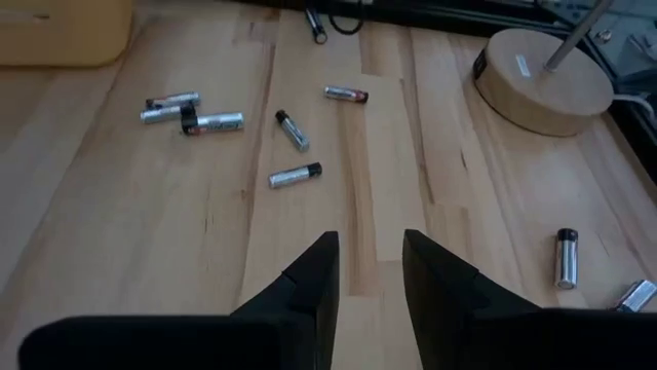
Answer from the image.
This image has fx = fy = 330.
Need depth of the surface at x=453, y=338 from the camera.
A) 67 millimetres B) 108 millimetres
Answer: A
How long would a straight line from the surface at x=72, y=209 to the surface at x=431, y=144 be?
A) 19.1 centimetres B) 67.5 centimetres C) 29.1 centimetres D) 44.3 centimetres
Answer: C
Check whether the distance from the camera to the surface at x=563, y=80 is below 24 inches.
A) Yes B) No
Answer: A
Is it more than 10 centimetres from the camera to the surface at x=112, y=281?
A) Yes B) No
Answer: A
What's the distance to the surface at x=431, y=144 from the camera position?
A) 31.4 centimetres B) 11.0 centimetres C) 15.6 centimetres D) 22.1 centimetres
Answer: A
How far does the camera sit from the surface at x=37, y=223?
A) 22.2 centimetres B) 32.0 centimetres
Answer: A
